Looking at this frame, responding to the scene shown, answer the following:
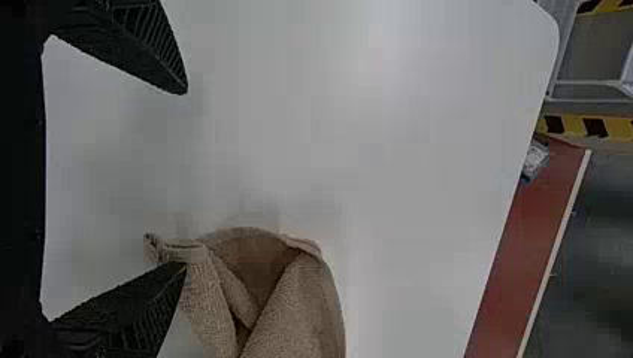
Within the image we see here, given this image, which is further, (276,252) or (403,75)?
(403,75)

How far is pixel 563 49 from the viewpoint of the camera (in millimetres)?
1720

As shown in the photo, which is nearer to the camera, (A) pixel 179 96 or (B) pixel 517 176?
(A) pixel 179 96

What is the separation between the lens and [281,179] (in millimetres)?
261

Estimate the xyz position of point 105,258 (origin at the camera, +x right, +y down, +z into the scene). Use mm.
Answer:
(-139, 53, 210)

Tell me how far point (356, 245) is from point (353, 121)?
0.395ft

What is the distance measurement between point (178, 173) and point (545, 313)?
131.51 inches

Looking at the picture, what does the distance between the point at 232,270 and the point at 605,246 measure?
397.1 centimetres

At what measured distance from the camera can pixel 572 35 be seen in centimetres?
173.7

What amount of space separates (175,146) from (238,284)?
10.7 cm

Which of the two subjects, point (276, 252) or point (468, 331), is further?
point (468, 331)

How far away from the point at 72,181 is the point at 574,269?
11.671ft

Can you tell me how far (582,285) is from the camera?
2945mm

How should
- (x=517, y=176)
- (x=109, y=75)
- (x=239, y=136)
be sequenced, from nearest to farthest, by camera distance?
(x=109, y=75) → (x=239, y=136) → (x=517, y=176)

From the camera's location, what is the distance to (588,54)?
65.42 inches

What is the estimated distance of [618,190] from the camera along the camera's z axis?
286.3 cm

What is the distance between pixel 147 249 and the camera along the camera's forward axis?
22.0 centimetres

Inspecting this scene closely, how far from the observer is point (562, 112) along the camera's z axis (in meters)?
1.734

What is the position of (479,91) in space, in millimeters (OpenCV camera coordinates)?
(180, -95, 355)

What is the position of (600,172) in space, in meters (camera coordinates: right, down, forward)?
(2.283, -0.043, 2.570)

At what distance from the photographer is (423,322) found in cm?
40.3

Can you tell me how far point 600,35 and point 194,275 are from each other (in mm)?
2234

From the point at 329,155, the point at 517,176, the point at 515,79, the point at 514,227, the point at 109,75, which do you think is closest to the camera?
the point at 109,75
